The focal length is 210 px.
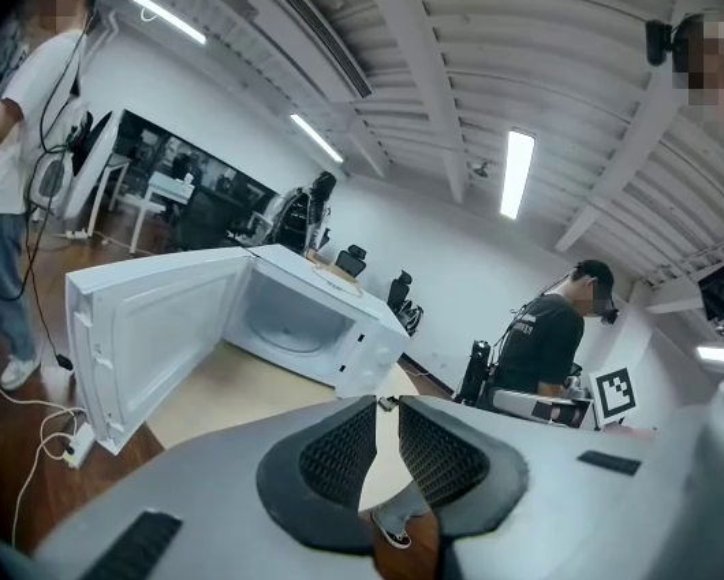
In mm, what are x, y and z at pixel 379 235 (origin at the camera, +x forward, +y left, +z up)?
(3762, -305, 1006)

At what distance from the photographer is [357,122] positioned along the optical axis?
2850 mm

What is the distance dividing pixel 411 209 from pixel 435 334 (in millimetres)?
2205

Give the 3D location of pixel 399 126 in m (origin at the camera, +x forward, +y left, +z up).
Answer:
(2.555, -0.485, 2.409)

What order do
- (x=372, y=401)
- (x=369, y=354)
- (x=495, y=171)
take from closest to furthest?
(x=372, y=401) → (x=369, y=354) → (x=495, y=171)

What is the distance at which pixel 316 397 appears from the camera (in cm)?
50.1

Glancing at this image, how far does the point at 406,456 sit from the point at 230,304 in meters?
0.466

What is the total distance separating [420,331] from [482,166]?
94.70 inches

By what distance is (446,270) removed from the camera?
9.954ft

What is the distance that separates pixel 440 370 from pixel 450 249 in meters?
1.895

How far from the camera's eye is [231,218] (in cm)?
181.0

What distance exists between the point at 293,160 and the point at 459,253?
3799 millimetres

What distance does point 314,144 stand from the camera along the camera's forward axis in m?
3.772

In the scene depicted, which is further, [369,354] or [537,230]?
[537,230]

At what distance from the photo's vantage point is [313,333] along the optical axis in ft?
2.342

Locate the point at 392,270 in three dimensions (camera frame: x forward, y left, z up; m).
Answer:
(3.506, -0.524, 0.344)

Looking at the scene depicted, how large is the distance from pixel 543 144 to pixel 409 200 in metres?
2.399

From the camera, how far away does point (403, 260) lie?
343.3 centimetres

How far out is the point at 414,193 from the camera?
351.3 centimetres

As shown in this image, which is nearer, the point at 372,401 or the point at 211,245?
the point at 372,401

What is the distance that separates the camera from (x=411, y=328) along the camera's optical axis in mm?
2767

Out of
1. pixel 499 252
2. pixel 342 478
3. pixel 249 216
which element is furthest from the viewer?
pixel 249 216

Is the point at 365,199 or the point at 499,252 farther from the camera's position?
the point at 365,199
